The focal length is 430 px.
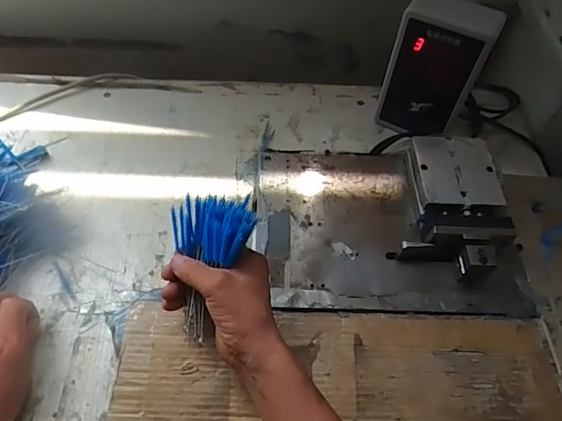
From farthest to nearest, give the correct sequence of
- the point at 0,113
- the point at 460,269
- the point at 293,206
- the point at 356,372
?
the point at 0,113 > the point at 293,206 > the point at 460,269 > the point at 356,372

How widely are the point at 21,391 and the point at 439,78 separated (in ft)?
1.90

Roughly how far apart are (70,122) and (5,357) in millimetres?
376

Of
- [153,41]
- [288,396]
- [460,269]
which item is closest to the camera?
[288,396]

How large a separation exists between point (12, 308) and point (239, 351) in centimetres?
22.2

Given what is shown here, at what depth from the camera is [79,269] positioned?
486 mm

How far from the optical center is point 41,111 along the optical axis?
0.63 m

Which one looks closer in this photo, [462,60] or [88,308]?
[88,308]

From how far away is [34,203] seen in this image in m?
0.50

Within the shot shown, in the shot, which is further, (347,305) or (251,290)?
(347,305)

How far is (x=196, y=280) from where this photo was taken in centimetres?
37.9

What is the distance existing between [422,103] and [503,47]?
0.26m

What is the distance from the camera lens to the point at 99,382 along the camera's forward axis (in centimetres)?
41.7

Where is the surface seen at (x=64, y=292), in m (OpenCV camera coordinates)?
(-0.243, 0.092, 0.470)

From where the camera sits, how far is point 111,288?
0.47m

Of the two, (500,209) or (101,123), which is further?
(101,123)

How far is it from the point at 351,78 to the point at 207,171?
1.326ft

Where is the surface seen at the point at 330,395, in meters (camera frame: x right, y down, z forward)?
(0.049, 0.184, 0.419)

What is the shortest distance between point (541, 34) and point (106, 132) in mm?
656

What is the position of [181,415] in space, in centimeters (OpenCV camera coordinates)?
(-9.6, 19.8, 40.4)

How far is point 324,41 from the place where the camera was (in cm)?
76.2

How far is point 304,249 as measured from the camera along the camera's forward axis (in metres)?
0.51

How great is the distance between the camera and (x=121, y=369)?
1.388 feet
